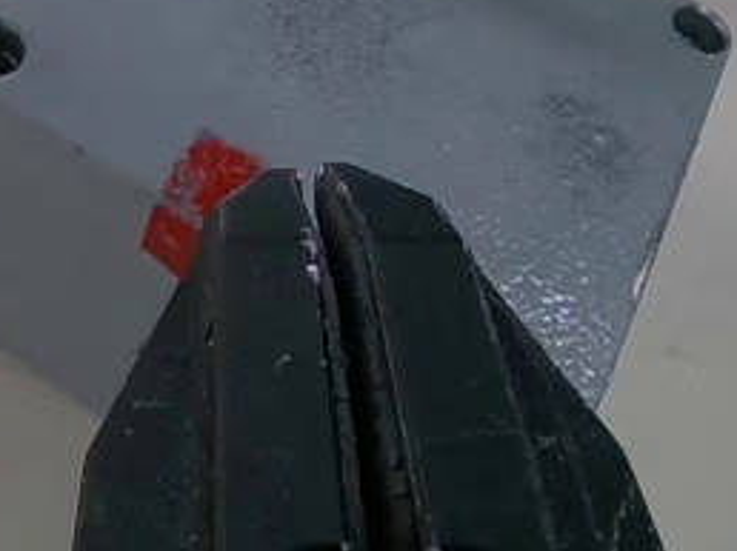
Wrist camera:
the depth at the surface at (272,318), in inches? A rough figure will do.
3

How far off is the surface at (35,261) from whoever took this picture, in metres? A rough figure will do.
0.13

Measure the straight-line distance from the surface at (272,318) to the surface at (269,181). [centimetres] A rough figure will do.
3

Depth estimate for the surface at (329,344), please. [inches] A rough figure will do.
3

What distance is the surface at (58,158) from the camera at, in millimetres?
113

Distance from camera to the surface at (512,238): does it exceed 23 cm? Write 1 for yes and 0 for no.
0

